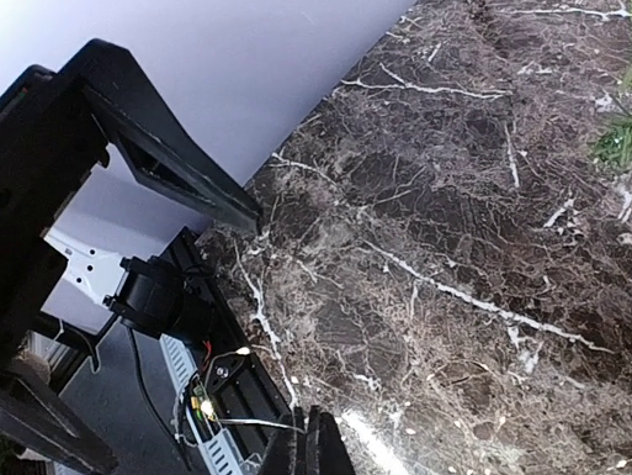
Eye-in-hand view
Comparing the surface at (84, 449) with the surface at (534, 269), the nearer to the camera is the surface at (84, 449).
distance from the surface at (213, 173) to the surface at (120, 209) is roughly 22.6in
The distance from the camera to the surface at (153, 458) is 18.9in.
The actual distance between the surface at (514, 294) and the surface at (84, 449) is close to 13.3in.
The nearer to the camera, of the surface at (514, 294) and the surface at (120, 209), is the surface at (514, 294).
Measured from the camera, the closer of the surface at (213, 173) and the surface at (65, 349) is the surface at (213, 173).
